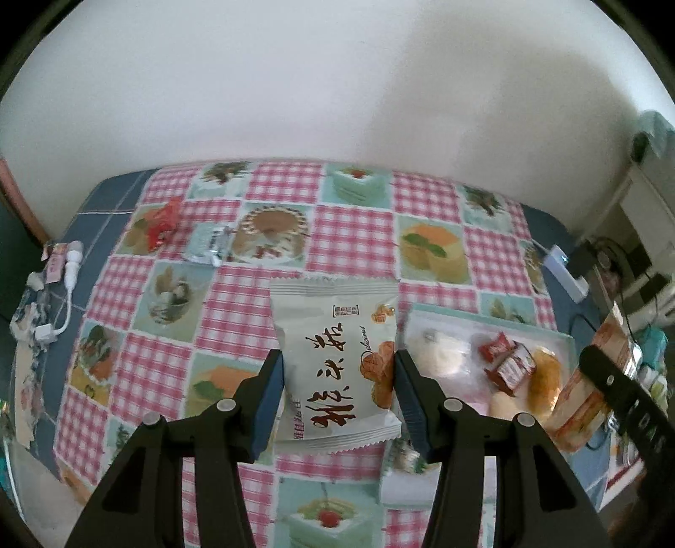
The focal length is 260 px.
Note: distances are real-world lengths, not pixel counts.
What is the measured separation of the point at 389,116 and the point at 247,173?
264 millimetres

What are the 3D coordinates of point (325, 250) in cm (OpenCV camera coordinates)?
(-1.5, -5.3, 35.1)

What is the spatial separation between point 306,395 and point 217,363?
0.21 metres

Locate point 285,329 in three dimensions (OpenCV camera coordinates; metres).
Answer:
(-0.023, 0.018, 0.114)

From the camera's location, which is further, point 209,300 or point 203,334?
point 209,300

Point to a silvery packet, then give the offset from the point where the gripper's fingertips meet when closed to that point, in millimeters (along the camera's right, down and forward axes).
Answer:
[210, 245], offset (-171, -95, 189)

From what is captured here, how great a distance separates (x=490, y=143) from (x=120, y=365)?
2.267ft

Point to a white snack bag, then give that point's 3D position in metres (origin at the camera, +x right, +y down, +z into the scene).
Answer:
(336,367), at (0.000, 0.034, 0.110)

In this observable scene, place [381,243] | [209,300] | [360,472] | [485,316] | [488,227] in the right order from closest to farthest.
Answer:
1. [360,472]
2. [485,316]
3. [209,300]
4. [381,243]
5. [488,227]

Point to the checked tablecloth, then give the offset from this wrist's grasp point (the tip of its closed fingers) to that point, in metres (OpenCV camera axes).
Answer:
(236, 312), offset (-0.122, -0.007, 0.171)

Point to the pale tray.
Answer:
[563,342]

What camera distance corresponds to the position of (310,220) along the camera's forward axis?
0.37m

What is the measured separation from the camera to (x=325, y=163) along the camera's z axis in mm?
424

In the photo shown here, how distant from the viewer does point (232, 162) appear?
43.9 centimetres

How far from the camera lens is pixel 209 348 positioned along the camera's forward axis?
0.907 ft

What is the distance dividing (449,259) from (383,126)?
9.84 inches

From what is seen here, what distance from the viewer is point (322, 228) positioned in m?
0.37

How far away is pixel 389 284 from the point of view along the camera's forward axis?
125 mm

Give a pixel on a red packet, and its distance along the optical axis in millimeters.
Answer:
[163,221], 313 millimeters

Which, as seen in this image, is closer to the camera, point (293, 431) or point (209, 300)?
point (293, 431)

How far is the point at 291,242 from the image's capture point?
0.36m

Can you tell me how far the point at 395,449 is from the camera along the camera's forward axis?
0.22 meters
